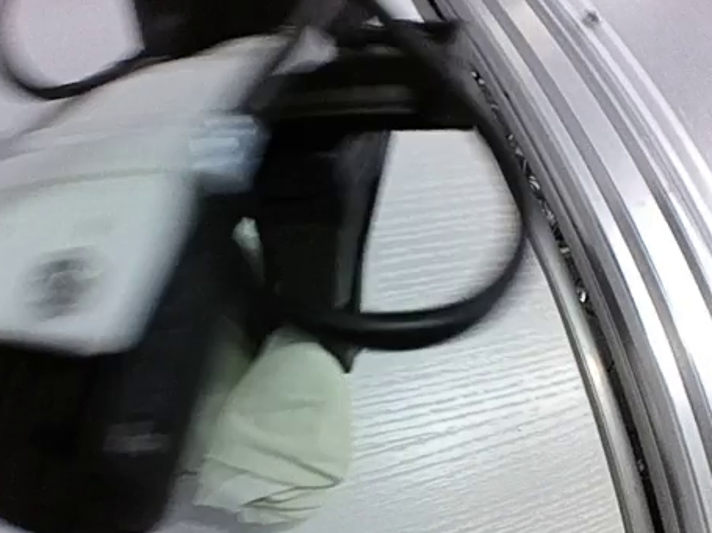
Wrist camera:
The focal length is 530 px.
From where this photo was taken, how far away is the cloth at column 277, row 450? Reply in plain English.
Around 5.9 in.

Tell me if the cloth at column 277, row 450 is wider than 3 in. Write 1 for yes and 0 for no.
0

